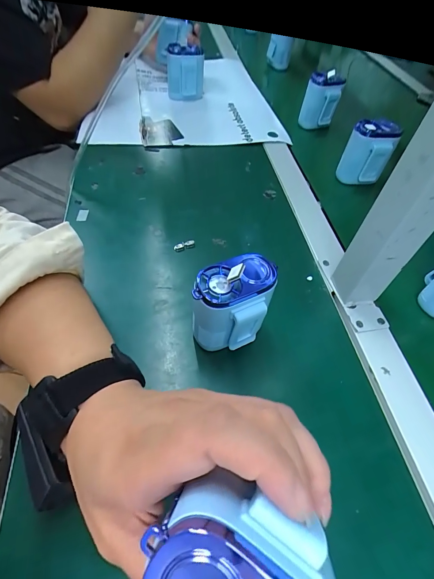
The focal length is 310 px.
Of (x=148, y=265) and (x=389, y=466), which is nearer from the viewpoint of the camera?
(x=389, y=466)

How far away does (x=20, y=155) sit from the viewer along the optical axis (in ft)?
2.03

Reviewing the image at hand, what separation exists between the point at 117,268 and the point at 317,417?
0.830 feet

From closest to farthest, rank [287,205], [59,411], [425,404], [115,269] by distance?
[59,411] → [425,404] → [115,269] → [287,205]

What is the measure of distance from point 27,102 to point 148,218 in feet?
1.29

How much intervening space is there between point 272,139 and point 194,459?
532 millimetres

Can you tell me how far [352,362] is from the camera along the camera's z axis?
0.29m

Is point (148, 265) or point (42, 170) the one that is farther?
point (42, 170)

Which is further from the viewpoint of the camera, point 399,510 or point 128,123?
point 128,123

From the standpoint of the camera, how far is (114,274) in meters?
0.35

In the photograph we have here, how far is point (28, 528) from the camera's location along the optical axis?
0.633 ft

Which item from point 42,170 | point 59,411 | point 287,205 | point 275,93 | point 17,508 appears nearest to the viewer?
point 59,411

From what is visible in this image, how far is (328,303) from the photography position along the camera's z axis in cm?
33.4

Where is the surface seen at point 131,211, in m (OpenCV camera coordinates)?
(-0.112, -0.102, 0.406)

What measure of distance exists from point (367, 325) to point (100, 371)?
25.8cm

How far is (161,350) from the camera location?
28.9 cm

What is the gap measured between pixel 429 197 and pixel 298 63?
69.7 centimetres

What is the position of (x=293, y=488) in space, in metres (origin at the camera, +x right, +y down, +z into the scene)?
(0.026, 0.067, 0.105)

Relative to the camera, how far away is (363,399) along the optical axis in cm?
27.5

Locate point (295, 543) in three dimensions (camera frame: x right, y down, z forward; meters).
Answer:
(0.026, 0.084, 0.103)

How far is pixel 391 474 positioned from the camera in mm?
245

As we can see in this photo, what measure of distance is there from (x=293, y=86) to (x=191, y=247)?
661mm

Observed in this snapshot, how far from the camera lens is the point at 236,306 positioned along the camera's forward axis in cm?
23.7
